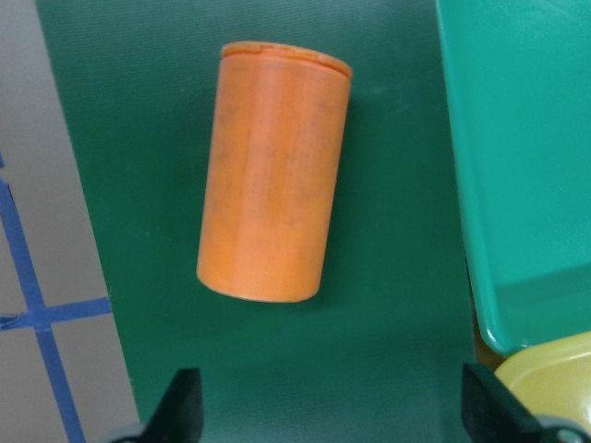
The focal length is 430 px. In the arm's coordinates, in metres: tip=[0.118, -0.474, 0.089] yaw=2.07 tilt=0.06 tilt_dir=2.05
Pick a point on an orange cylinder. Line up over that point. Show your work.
Orange cylinder: pixel (282, 99)
Spot straight below the gripper: (322, 351)
Error right in the image ≈ -0.015 m
Error up in the image ≈ 0.098 m
Image right, in the arm's axes = (cos(yaw), sin(yaw)) = (cos(2.07), sin(2.07)) = (-0.479, 0.878)
Image up, in the arm's axes = (-sin(yaw), cos(yaw)) = (-0.878, -0.479)
Move = error right × image right + error up × image up = -0.015 × (-0.479, 0.878) + 0.098 × (-0.878, -0.479) = (-0.079, -0.060) m
Goal = tip + move = (0.118, -0.474) + (-0.079, -0.060) = (0.039, -0.534) m
Distance to move = √((-0.079)² + (-0.060)²) = 0.099 m
Lined up before moving (within 0.02 m)? 0.099 ≥ 0.02, so no
